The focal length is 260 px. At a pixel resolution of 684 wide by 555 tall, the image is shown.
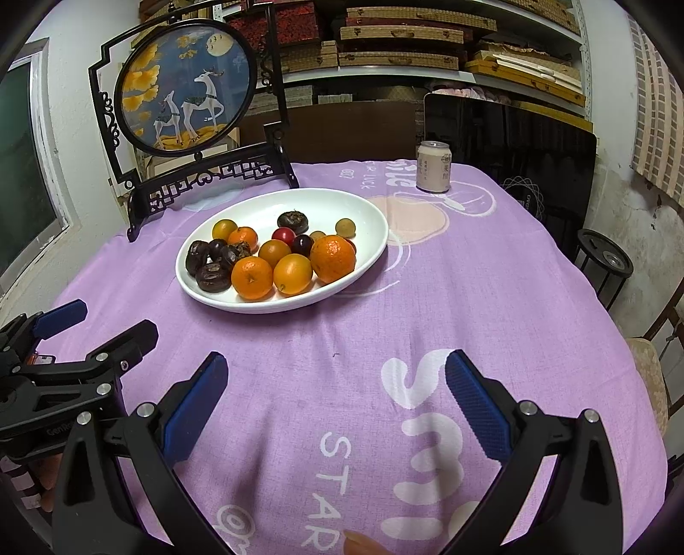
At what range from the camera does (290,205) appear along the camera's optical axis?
391 mm

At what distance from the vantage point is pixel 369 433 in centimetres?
15.2

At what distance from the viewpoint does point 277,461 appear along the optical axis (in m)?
0.139

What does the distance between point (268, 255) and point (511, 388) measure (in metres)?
0.249

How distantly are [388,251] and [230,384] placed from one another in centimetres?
22.1

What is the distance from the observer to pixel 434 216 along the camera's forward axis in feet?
1.187

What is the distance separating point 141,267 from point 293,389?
0.319m

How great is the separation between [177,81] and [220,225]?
35.5cm

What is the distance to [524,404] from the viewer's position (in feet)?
0.205

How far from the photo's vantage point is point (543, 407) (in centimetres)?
13.4

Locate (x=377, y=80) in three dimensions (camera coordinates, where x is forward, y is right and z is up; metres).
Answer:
(0.940, 0.175, 0.905)

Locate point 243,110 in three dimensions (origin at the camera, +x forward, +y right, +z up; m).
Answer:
(0.426, -0.192, 0.340)

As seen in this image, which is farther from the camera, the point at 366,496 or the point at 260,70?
the point at 260,70

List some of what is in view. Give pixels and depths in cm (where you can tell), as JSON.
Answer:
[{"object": "white oval plate", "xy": [299, 203], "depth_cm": 39.0}, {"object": "red cherry tomato", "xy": [283, 234], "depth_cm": 29.6}, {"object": "drink can", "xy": [433, 167], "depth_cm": 41.2}, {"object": "black stool", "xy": [605, 261]}, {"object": "round deer painting", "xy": [184, 90], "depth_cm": 34.8}]

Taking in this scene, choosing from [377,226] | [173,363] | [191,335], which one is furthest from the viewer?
[377,226]

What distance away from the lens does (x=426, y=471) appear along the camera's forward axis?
0.123m

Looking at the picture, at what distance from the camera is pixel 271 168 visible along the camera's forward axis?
21.12 inches

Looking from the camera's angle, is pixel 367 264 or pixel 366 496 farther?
pixel 367 264
